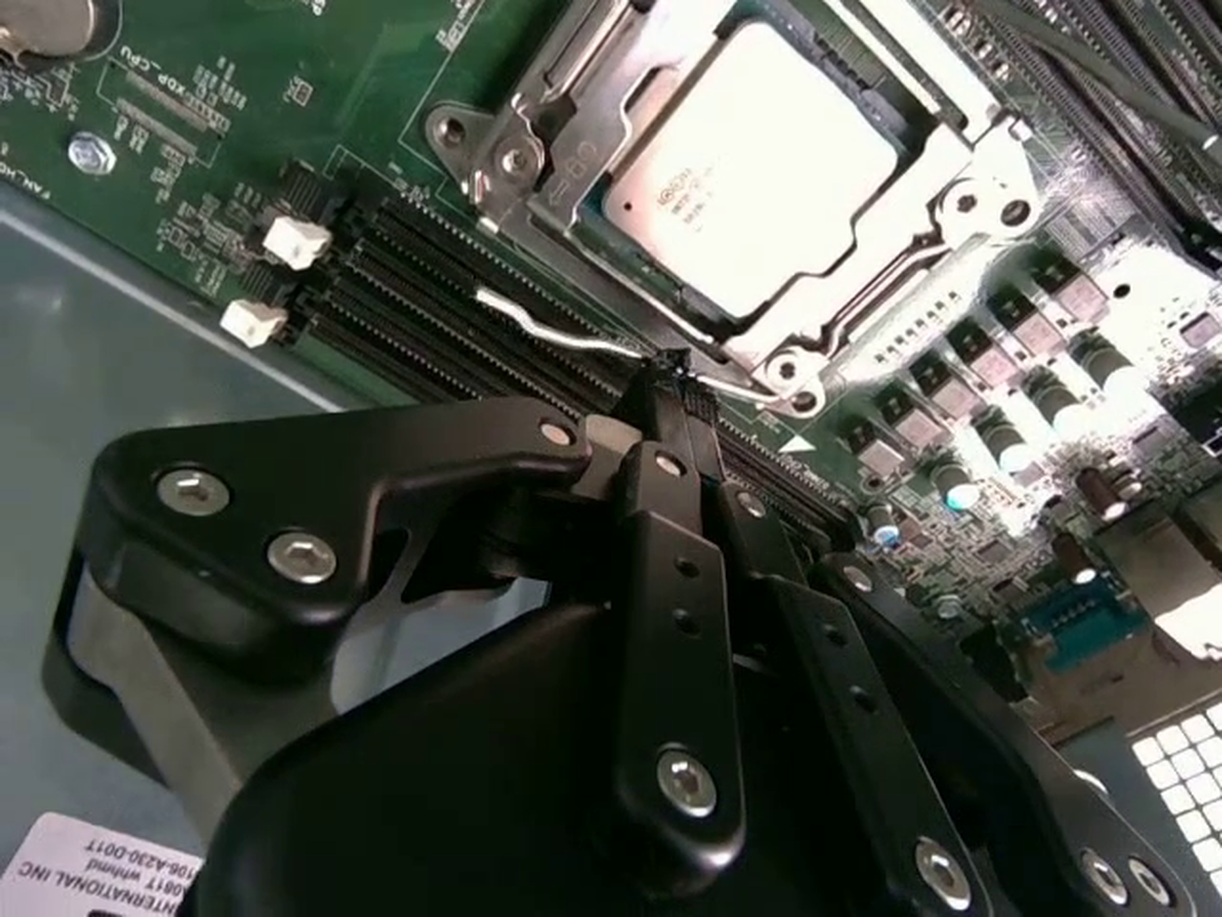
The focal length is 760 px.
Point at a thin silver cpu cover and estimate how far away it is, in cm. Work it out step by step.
Position in the image: (745, 191)
Edge pixels: (680, 277), (836, 86)
Size in the image = sqrt((836 - 680)^2 + (277 - 86)^2) = 247 px
Actual size ≈ 4.2 cm
Distance = focal length * actual size / size in the image = 760 * 4.2 / 247 = 12.9 cm
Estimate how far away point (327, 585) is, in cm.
7.1
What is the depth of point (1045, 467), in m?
0.184
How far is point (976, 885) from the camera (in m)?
0.065
